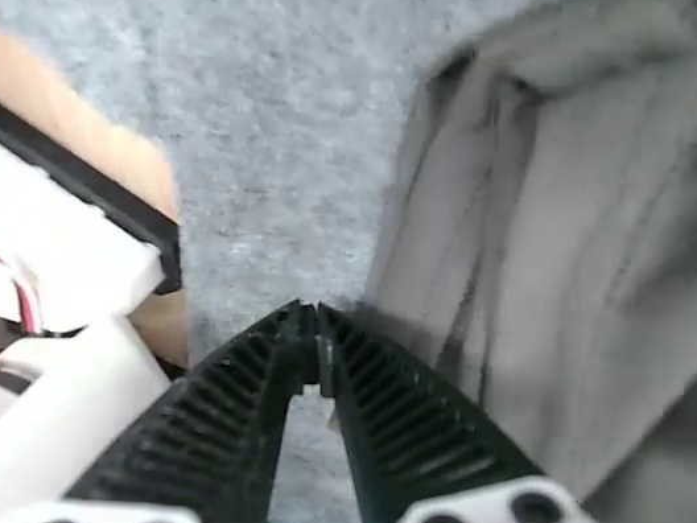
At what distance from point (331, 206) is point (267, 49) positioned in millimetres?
32

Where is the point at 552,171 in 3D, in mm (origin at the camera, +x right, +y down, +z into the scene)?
(35, -15, 101)

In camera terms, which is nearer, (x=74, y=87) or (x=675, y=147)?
(x=675, y=147)

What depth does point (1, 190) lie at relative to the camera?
13.5cm

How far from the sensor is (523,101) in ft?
0.322

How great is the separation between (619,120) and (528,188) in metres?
0.018

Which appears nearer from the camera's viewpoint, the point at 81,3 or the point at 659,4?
the point at 659,4

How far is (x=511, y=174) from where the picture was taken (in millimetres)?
104

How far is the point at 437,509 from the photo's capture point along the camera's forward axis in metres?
0.077

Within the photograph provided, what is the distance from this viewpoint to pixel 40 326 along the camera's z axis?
0.146 metres

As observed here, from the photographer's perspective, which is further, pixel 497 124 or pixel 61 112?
pixel 61 112

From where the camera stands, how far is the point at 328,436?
0.161m

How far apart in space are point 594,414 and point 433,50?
81mm

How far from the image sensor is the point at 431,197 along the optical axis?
0.112 meters

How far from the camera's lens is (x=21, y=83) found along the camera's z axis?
12.8 centimetres

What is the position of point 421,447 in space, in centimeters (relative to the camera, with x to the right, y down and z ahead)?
(1.1, 2.8, 9.2)

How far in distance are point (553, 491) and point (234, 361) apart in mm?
58

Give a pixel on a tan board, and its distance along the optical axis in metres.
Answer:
(78,103), 0.126 metres
